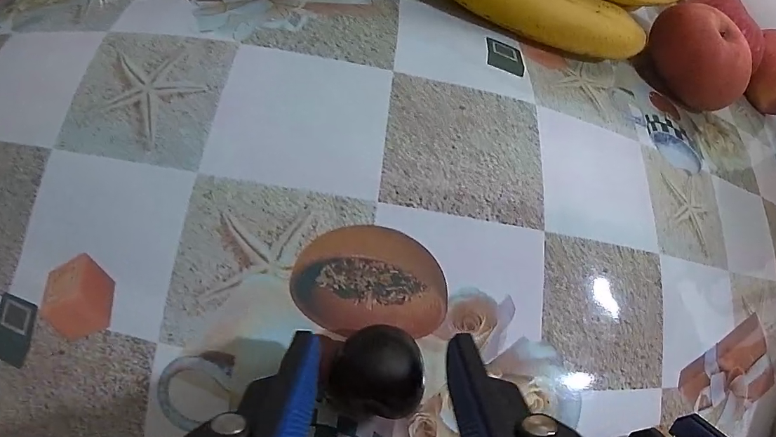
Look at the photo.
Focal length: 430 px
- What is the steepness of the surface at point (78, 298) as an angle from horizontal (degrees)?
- 1 degree
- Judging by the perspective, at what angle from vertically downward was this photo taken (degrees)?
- 24 degrees
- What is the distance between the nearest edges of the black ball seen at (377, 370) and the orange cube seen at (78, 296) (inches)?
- 3 inches
